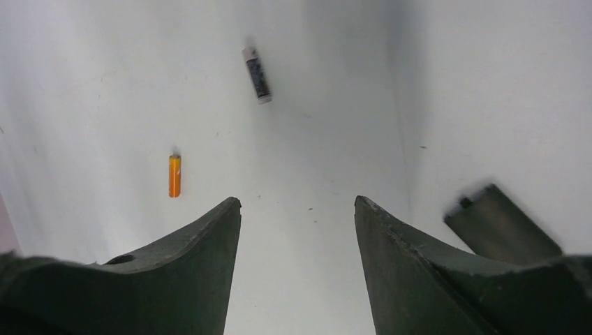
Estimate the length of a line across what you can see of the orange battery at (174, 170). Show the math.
True size ≈ 4.5 cm
Edges: (174, 154), (174, 197)
Apparent size = 197 - 154 = 43 px
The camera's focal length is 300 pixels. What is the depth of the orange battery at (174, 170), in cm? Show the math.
Depth = focal length × true size / apparent size = 300 × 4.5 / 43 = 31.4 cm
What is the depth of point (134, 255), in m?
0.077
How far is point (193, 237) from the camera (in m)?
0.091
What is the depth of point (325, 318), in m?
0.266
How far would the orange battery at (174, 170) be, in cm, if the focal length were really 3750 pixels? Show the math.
Depth = focal length × true size / apparent size = 3750 × 4.5 / 43 = 392.4 cm
